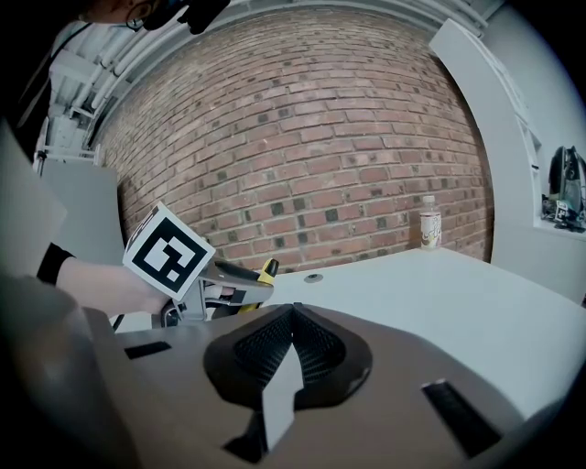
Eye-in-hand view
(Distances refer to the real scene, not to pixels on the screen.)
pixel (204, 315) / pixel (422, 224) distance ... 598 millimeters
measured depth of pixel (422, 224) ... 367 millimeters
pixel (320, 216) or pixel (204, 315) in front ... Pixel (204, 315)
measured depth of pixel (298, 244) ... 475 millimeters
measured depth of pixel (215, 323) ... 68 millimeters
pixel (246, 250) camera distance ... 496 millimeters
